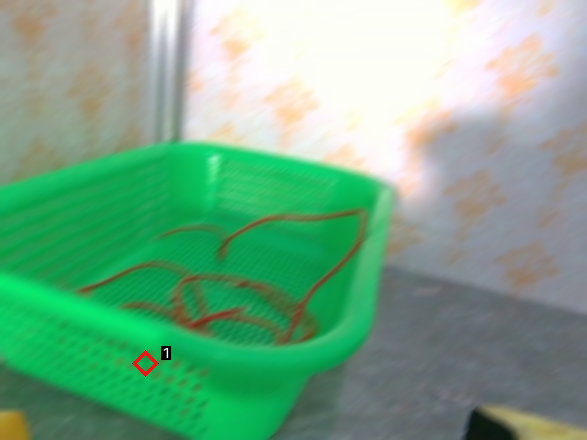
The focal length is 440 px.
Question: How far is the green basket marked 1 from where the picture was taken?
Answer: Roughly 22.0 centimeters.

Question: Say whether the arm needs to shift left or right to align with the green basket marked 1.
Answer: Pretty sure it's left.

